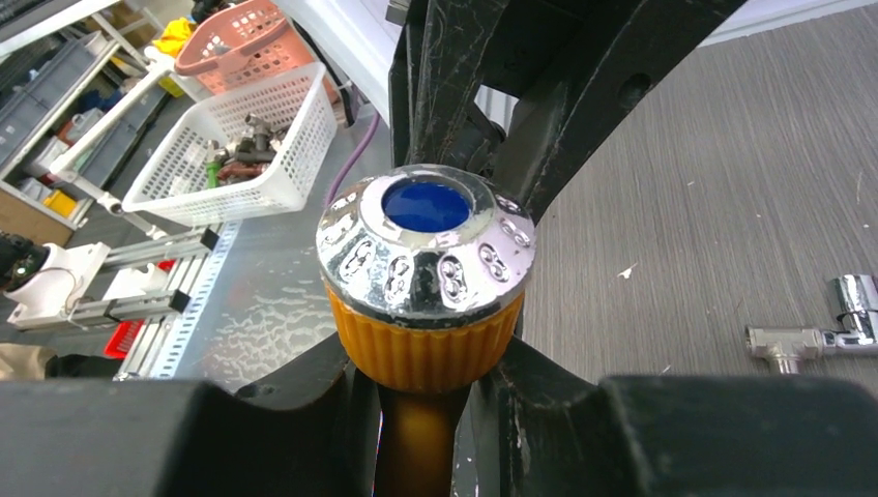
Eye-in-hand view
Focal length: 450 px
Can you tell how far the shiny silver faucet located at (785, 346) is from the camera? 329 millimetres
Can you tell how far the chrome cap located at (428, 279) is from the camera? 68 millimetres
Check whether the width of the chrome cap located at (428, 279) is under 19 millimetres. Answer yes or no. no
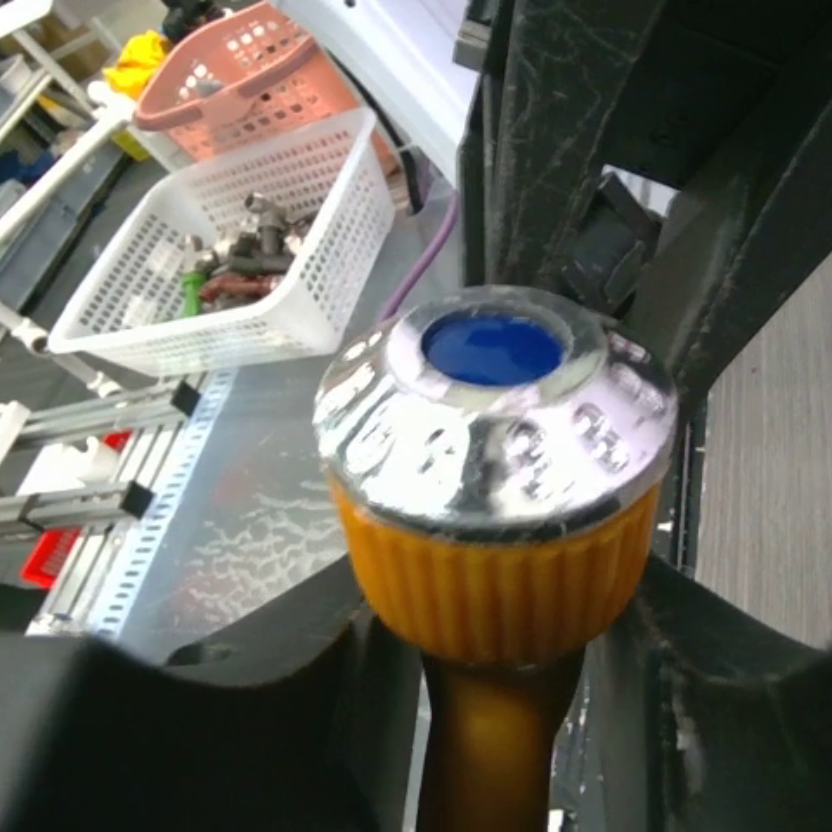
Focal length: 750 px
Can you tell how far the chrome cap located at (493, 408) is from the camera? 75 millimetres
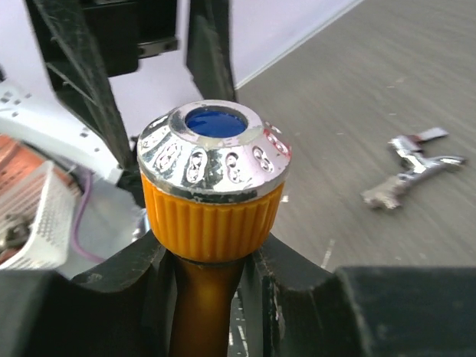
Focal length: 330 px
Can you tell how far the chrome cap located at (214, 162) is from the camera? 74 millimetres
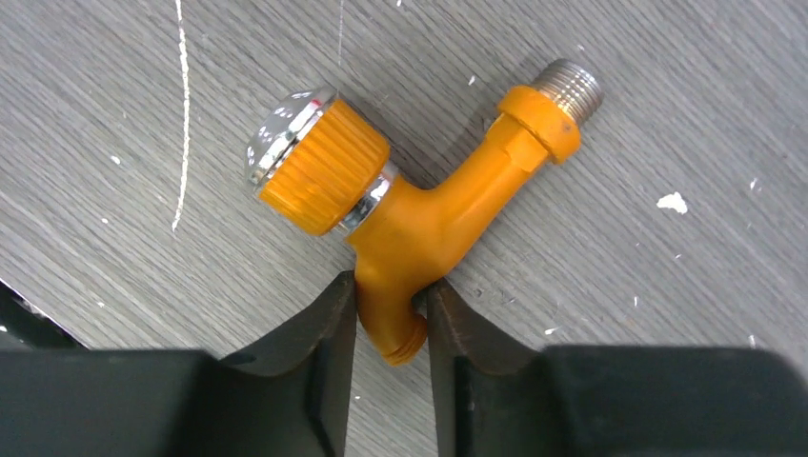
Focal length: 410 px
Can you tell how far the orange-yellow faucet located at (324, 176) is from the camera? 110 millimetres
